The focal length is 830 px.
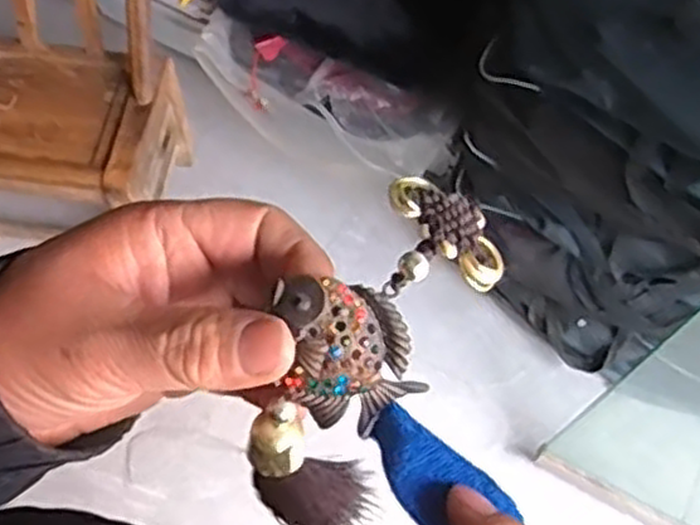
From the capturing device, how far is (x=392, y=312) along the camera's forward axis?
0.876 feet

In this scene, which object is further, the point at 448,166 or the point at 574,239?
the point at 448,166

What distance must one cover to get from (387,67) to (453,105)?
14.3 centimetres

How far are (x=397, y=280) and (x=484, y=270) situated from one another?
3.1 centimetres

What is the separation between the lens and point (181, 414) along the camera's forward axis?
154.3 centimetres

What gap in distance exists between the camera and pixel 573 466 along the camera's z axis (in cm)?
146.9

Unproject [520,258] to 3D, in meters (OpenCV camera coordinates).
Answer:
(0.320, -0.008, 1.565)

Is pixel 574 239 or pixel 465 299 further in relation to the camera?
pixel 465 299

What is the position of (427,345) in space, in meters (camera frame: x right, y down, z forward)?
(0.155, 0.166, 1.680)

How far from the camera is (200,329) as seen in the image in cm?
25.3

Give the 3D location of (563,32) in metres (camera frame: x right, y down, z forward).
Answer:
(0.285, -0.308, 1.099)

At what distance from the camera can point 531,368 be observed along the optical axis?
1.601 metres

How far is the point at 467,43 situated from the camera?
1460 mm

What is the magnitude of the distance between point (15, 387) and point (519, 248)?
1358mm

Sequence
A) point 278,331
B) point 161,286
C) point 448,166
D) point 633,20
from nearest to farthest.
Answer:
point 278,331
point 161,286
point 633,20
point 448,166

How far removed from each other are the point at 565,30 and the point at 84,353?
3.189 feet

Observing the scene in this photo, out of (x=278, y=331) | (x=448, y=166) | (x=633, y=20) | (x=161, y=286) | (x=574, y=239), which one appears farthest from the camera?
(x=448, y=166)

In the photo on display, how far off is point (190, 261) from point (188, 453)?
1314 mm

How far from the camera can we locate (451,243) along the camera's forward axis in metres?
0.274

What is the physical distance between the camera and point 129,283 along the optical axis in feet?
0.904

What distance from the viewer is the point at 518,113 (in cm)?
129.7

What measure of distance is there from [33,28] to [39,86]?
0.357 feet

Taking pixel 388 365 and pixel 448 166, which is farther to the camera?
pixel 448 166
